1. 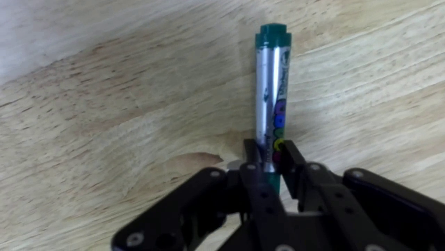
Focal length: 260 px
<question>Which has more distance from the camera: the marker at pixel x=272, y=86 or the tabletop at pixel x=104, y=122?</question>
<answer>The tabletop.</answer>
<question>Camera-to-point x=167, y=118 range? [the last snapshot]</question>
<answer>17.2 centimetres.</answer>
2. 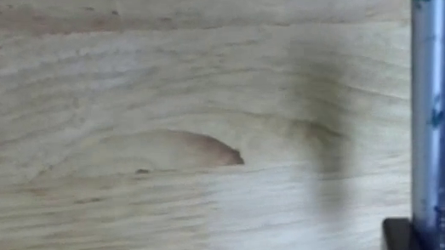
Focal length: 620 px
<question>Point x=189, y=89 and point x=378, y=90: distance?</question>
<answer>7.1 centimetres.</answer>
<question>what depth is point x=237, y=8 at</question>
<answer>23.1 centimetres.</answer>
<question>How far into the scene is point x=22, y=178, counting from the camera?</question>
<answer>23.9 centimetres.</answer>
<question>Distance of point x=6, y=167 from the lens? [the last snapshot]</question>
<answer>23.8 centimetres.</answer>
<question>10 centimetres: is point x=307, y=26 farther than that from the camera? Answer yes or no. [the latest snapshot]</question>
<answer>Yes.</answer>
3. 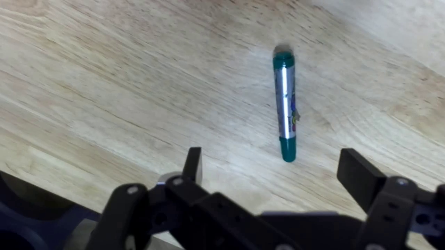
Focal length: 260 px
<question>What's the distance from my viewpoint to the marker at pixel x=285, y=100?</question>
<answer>24.5 centimetres.</answer>
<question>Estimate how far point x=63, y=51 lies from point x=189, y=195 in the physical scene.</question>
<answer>25.5 centimetres.</answer>
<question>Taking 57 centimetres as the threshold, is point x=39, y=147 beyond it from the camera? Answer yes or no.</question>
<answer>No.</answer>
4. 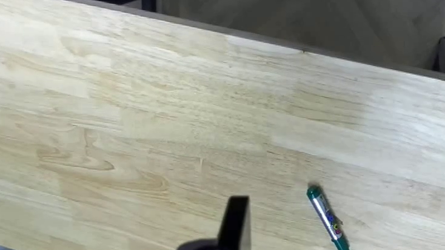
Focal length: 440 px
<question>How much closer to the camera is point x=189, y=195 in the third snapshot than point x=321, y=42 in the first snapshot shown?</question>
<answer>5.8 centimetres.</answer>
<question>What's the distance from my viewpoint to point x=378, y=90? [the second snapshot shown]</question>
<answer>23.6 centimetres.</answer>
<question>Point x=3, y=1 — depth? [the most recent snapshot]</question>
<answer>69.0 centimetres.</answer>
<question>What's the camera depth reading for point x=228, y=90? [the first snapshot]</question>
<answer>16.9 centimetres.</answer>
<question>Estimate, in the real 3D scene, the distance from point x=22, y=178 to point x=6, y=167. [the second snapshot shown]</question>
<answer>0.6 centimetres.</answer>
